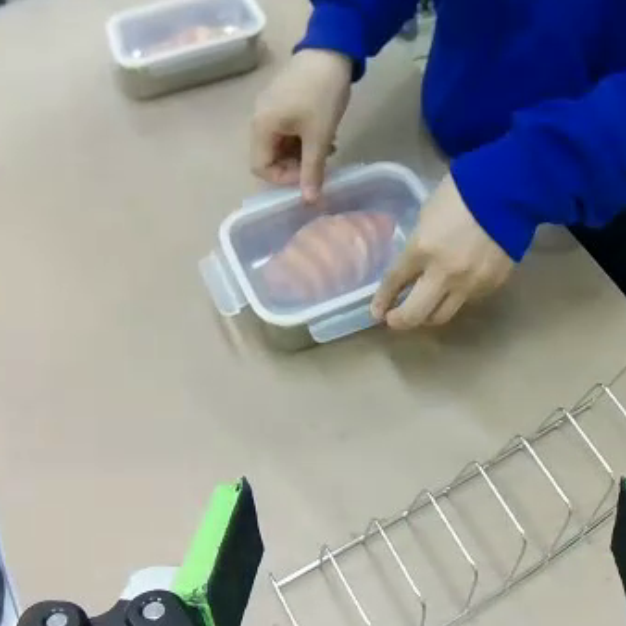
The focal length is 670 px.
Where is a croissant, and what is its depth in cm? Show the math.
Position in the image: (336, 252)
Edge pixels: (265, 284), (396, 226)
Apparent span = sqrt((396 - 265)^2 + (284 - 226)^2) = 143 px
Real span ≈ 13.4 cm
Depth = focal length * real span / apparent span = 670 * 13.4 / 143 = 62.8 cm
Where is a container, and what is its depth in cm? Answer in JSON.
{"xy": [191, 39], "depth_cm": 76.8}
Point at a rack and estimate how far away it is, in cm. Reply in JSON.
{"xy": [430, 565], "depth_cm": 46.6}
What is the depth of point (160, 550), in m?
0.46
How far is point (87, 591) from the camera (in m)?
0.43
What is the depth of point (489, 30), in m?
0.61
